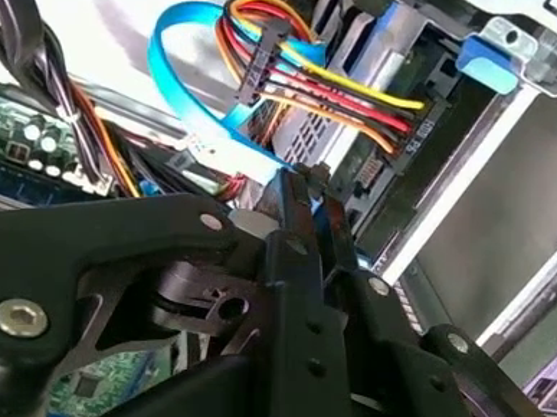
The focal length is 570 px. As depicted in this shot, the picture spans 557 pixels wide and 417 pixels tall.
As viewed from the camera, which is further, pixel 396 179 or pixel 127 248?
pixel 396 179

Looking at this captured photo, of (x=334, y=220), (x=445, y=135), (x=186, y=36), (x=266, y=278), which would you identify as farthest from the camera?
(x=186, y=36)

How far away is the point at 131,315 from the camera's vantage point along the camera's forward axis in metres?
0.105

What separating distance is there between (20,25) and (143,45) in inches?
5.04

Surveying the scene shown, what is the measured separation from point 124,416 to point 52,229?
34 mm

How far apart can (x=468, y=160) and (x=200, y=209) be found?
0.329 ft

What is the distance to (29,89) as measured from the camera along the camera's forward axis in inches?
9.07

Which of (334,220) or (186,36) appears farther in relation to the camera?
(186,36)

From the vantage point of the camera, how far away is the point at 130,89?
312mm

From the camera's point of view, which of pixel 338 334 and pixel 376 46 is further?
pixel 376 46

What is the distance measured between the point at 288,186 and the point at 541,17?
2.97 inches

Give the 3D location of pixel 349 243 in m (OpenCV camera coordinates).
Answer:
(0.017, 0.009, 0.140)

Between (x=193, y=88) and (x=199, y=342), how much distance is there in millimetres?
224

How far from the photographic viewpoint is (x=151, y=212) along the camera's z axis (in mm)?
106

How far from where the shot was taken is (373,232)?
0.630ft

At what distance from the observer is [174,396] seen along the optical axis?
0.074 meters

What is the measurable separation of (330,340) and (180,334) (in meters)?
0.034

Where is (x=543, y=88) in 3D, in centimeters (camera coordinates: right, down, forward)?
(7.7, -3.5, 17.1)

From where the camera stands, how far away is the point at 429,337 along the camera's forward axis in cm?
11.8

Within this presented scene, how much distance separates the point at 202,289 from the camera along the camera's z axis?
0.109 metres

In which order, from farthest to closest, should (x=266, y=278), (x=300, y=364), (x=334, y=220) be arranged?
(x=334, y=220) → (x=266, y=278) → (x=300, y=364)

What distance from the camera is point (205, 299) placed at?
111 millimetres

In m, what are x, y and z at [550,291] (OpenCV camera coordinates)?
(0.091, 0.028, 0.191)
